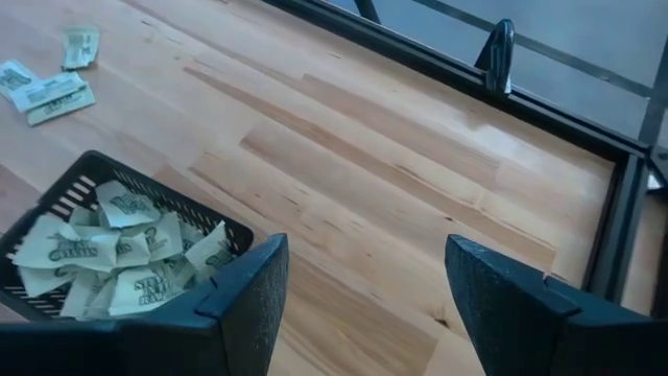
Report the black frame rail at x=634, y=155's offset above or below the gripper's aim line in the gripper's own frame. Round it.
Move 3 centimetres down.
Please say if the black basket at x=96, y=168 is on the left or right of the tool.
It's left for the black basket at x=96, y=168.
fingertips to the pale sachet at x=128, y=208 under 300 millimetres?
Yes.
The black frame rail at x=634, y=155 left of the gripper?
No.
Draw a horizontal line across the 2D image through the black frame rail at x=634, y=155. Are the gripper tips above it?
No.
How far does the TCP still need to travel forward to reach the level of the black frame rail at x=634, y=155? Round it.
About 22 centimetres.
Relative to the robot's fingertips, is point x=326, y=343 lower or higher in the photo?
Point x=326, y=343 is lower in the photo.
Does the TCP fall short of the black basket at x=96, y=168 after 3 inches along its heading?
Yes.
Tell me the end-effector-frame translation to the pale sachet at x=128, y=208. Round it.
It's 17 centimetres left, 5 centimetres down and 14 centimetres forward in the gripper's frame.
